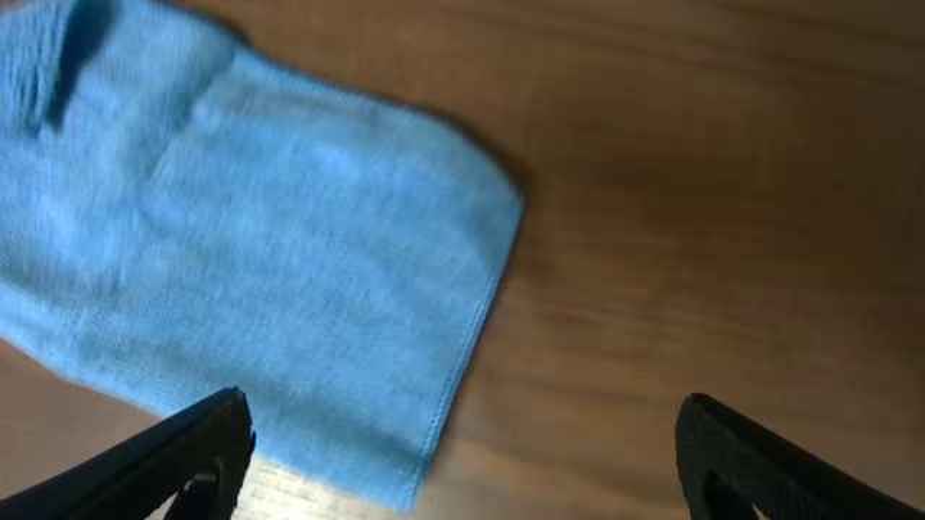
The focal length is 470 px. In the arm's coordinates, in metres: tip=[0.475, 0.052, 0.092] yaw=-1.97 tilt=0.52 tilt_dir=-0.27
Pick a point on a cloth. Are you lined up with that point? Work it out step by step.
Cloth: pixel (257, 223)
Where the gripper would land: (477, 364)
Gap right in the picture ≈ -0.097 m
Gap up in the picture ≈ 0.059 m
Picture right, in the arm's axes = (cos(yaw), sin(yaw)) = (cos(-1.97), sin(-1.97)) = (-0.389, -0.921)
Picture up, in the arm's axes = (-sin(yaw), cos(yaw)) = (0.921, -0.389)
Move = gap right × picture right + gap up × picture up = -0.097 × (-0.389, -0.921) + 0.059 × (0.921, -0.389) = (0.092, 0.066) m
New position = tip + move = (0.475, 0.052) + (0.092, 0.066) = (0.567, 0.118) m
Length of the move = √(0.092² + 0.066²) = 0.113 m
Lined up (within 0.02 m)? 0.113 ≥ 0.02, so no
